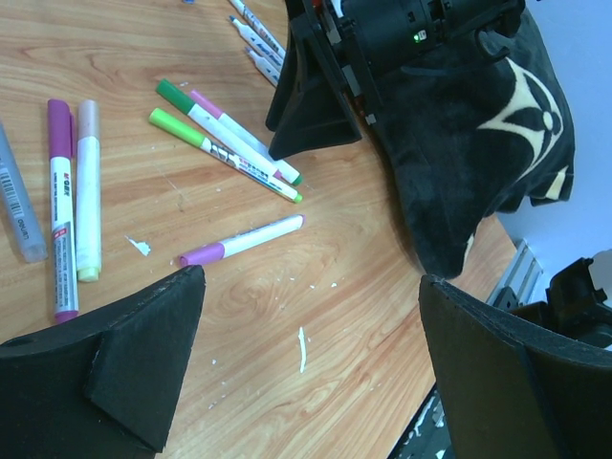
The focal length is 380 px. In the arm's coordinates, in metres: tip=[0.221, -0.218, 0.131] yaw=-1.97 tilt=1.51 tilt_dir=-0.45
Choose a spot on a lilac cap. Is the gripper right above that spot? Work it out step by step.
Lilac cap: at (213, 252)
Going straight down, the gripper lands at: (188, 351)
Error right in the image ≈ -0.001 m
Error up in the image ≈ 0.066 m
Image right, in the arm's axes = (cos(yaw), sin(yaw)) = (cos(-1.97), sin(-1.97)) = (-0.389, -0.921)
Image up, in the arm's axes = (-sin(yaw), cos(yaw)) = (0.921, -0.389)
Move = error right * image right + error up * image up = -0.001 * (-0.389, -0.921) + 0.066 * (0.921, -0.389) = (0.061, -0.025) m
Target = tip + move = (0.221, -0.218) + (0.061, -0.025) = (0.282, -0.243) m
Length of the move = sqrt(0.061^2 + (-0.025)^2) = 0.066 m
Lined up (within 0.02 m)? 0.066 >= 0.02, so no
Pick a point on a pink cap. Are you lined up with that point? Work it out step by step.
Pink cap: at (198, 98)
Going straight down, the gripper lands at: (188, 351)
Error right in the image ≈ -0.043 m (as if seen from straight overhead; perspective puts the point's pixel right of the landing spot)
Error up in the image ≈ 0.199 m
Image right, in the arm's axes = (cos(yaw), sin(yaw)) = (cos(-1.97), sin(-1.97)) = (-0.389, -0.921)
Image up, in the arm's axes = (-sin(yaw), cos(yaw)) = (0.921, -0.389)
Move = error right * image right + error up * image up = -0.043 * (-0.389, -0.921) + 0.199 * (0.921, -0.389) = (0.200, -0.038) m
Target = tip + move = (0.221, -0.218) + (0.200, -0.038) = (0.421, -0.256) m
Length of the move = sqrt(0.200^2 + (-0.038)^2) = 0.204 m
Lined up (within 0.02 m)? 0.204 >= 0.02, so no
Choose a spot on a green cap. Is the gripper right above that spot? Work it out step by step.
Green cap: at (168, 91)
Going straight down, the gripper lands at: (188, 351)
Error right in the image ≈ -0.066 m
Error up in the image ≈ 0.189 m
Image right, in the arm's axes = (cos(yaw), sin(yaw)) = (cos(-1.97), sin(-1.97)) = (-0.389, -0.921)
Image up, in the arm's axes = (-sin(yaw), cos(yaw)) = (0.921, -0.389)
Move = error right * image right + error up * image up = -0.066 * (-0.389, -0.921) + 0.189 * (0.921, -0.389) = (0.200, -0.013) m
Target = tip + move = (0.221, -0.218) + (0.200, -0.013) = (0.421, -0.231) m
Length of the move = sqrt(0.200^2 + (-0.013)^2) = 0.200 m
Lined up (within 0.02 m)? 0.200 >= 0.02, so no
